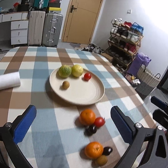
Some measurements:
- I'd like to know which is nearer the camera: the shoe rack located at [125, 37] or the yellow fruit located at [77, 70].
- The yellow fruit
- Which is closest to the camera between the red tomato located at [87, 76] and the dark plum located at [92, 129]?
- The dark plum
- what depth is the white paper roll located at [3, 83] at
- 18.6 cm
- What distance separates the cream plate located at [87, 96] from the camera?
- 30.2 cm
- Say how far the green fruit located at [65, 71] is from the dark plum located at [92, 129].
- 21.3 cm
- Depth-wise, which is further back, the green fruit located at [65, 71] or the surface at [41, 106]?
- The green fruit located at [65, 71]
